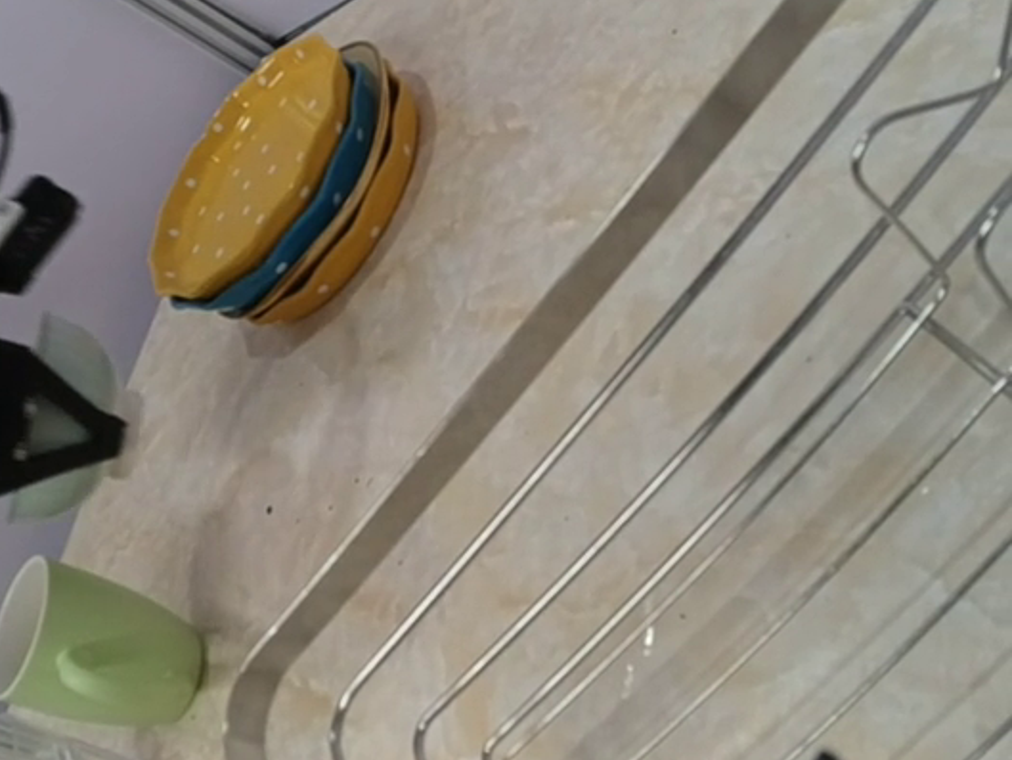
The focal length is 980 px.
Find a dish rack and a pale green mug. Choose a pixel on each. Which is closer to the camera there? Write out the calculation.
Dish rack: at (946, 328), depth ≈ 26.4 cm
Pale green mug: at (83, 649), depth ≈ 47.2 cm
Depths: 26.4 < 47.2
Closer: dish rack
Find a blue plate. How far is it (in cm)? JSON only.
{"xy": [351, 156], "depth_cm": 55.5}
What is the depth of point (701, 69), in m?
0.404
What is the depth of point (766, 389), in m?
0.308
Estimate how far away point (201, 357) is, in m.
0.727
